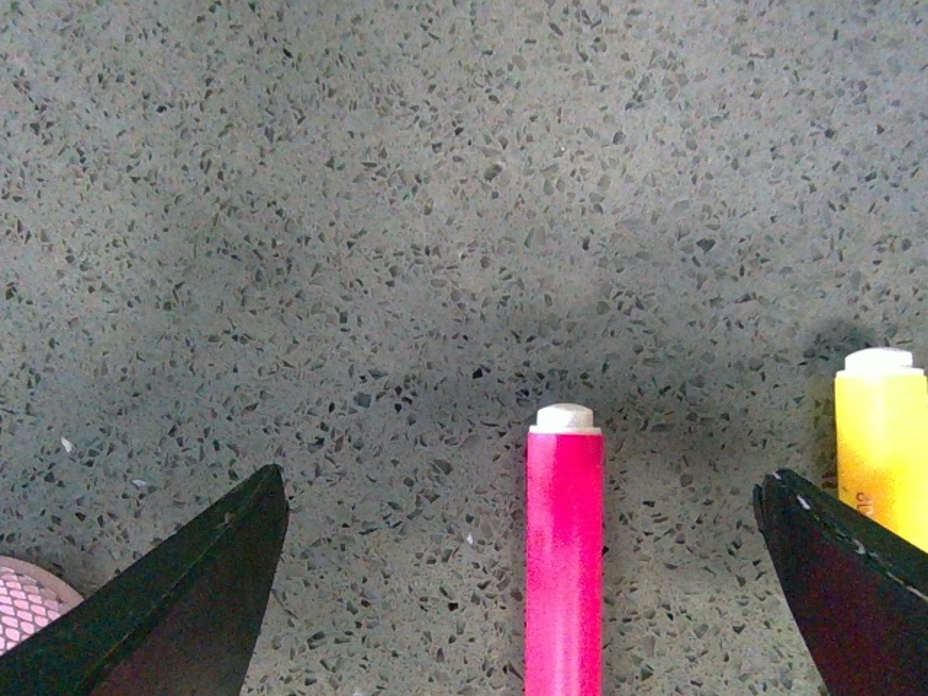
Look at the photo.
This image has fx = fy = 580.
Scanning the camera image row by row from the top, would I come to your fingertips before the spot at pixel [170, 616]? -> Yes.
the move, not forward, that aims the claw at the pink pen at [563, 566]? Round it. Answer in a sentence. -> In its own frame, the gripper should go toward the pink pen at [563, 566] by 1 cm to the right and 2 cm down.
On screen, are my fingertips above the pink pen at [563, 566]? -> Yes.
